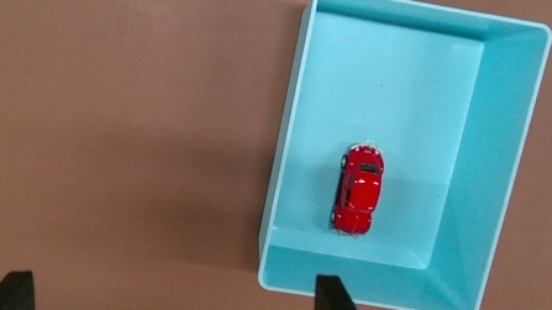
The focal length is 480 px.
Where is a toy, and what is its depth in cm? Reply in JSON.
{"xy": [359, 188], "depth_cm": 54.3}
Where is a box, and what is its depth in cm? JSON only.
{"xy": [505, 162], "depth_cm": 49.7}
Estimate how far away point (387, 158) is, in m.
0.58
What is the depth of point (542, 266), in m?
0.60
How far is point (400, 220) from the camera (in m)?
0.59
